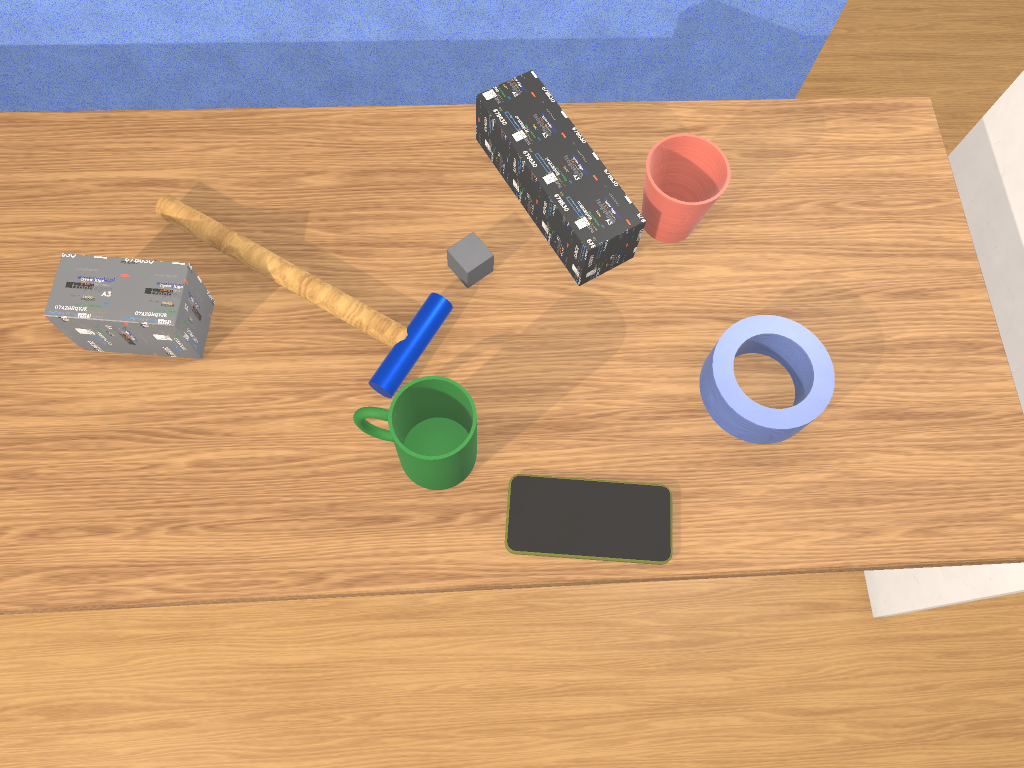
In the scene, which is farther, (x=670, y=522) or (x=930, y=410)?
(x=930, y=410)

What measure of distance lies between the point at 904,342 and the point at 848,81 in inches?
43.79

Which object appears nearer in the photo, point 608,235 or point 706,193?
point 608,235

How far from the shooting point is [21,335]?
2.577ft

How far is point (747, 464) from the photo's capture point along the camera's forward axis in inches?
30.27

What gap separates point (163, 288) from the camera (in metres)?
0.724

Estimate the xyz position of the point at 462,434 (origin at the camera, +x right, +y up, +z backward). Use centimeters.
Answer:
(-4.7, -4.8, -76.4)

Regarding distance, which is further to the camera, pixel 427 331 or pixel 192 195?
pixel 192 195

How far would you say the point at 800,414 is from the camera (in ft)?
2.421

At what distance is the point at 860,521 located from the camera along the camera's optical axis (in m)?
0.754

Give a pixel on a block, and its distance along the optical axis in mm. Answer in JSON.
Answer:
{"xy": [470, 260], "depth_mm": 797}

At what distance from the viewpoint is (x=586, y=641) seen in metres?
1.281

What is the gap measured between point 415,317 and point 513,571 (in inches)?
10.19

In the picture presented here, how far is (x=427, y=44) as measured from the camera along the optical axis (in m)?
1.181

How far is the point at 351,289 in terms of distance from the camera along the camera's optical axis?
0.818 metres

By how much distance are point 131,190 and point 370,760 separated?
86.8 cm

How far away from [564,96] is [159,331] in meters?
0.816

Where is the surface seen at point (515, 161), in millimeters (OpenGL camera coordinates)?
(4, 225, -816)
